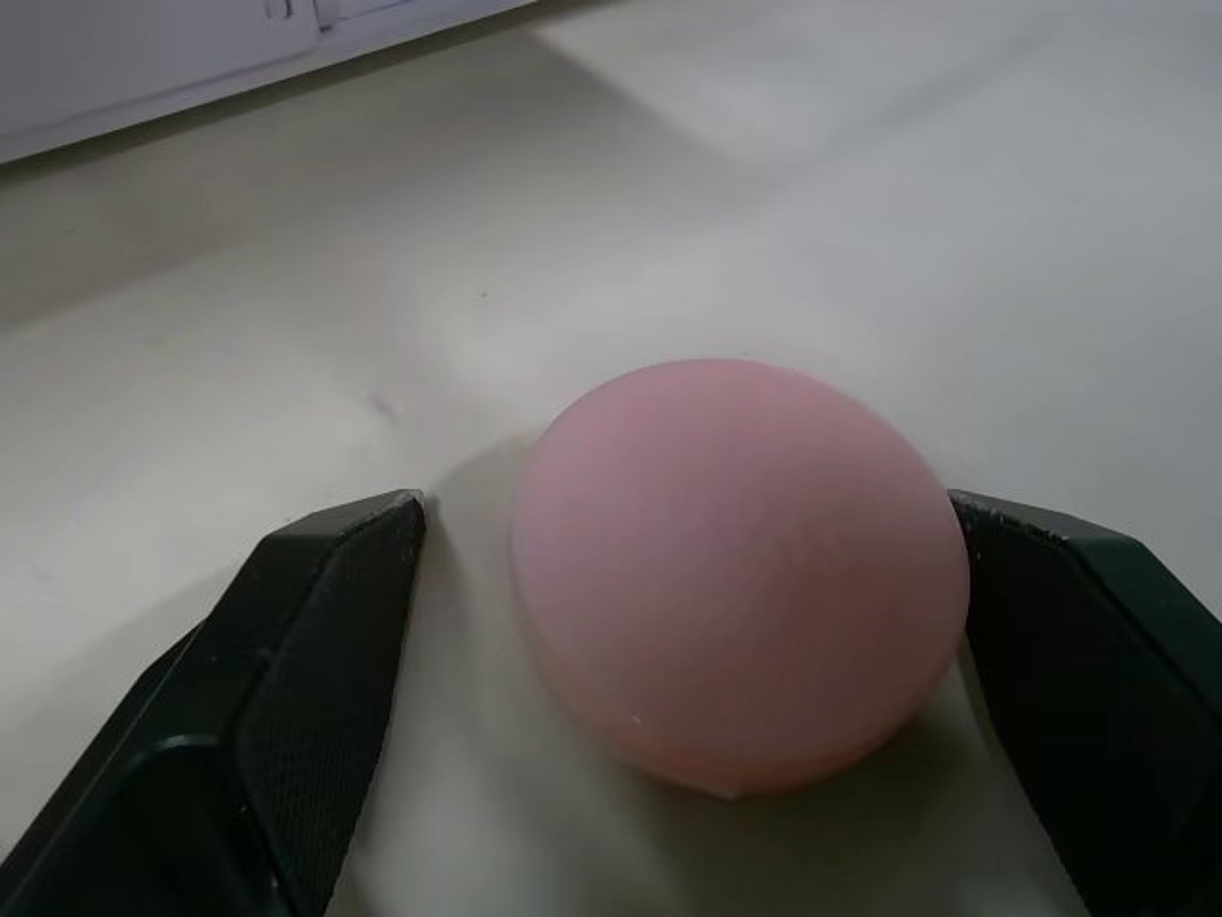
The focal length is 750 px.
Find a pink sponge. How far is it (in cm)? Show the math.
Pixel: (739, 562)
Opposite edges: (570, 407), (894, 731)
Span in pixels = sqrt((894 - 570)^2 + (731 - 407)^2) = 458 px
Physical span ≈ 5.4 cm
Depth = focal length * physical span / span in pixels = 750 * 5.4 / 458 = 8.8 cm
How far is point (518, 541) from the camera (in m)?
0.089
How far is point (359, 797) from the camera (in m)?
0.081
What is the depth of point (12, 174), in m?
0.154
